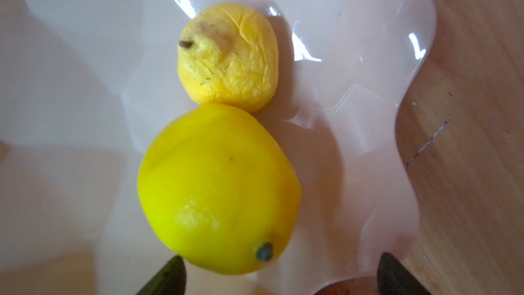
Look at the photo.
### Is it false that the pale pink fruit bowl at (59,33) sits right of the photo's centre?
Yes

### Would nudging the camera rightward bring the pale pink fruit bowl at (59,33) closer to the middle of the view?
No

